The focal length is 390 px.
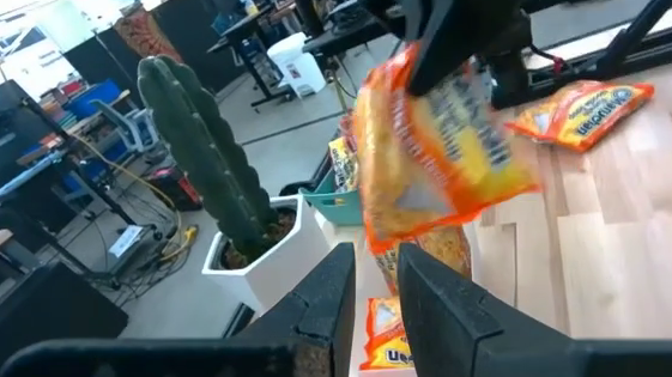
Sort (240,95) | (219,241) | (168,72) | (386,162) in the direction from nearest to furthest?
(386,162) < (168,72) < (219,241) < (240,95)

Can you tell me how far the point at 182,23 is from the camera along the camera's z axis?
212.44 inches

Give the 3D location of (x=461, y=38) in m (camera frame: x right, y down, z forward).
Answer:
(0.077, -0.092, 0.237)

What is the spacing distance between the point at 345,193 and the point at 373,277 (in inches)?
4.82

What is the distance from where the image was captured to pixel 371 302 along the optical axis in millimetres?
412

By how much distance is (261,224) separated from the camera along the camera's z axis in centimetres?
43.4

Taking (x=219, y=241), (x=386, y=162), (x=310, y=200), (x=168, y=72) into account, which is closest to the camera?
(x=386, y=162)

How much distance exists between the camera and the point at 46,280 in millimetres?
2117

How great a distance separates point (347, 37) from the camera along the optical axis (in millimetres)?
1119

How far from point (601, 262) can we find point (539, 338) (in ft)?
1.269

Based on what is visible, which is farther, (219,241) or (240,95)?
(240,95)

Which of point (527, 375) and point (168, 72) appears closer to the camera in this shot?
point (527, 375)

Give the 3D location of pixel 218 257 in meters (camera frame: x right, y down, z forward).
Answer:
(-0.141, 0.084, 0.467)

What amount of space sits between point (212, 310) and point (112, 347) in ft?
7.727

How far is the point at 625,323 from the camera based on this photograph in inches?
12.45

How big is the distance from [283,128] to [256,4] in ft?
5.380

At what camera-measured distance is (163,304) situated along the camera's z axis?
8.204 ft

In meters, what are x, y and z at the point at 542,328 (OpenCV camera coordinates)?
(0.032, 0.022, 0.059)

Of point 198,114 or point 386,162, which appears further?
point 198,114

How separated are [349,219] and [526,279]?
0.908 feet

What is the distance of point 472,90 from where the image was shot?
0.795ft

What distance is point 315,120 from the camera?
3.789 metres

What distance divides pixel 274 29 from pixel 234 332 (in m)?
4.983
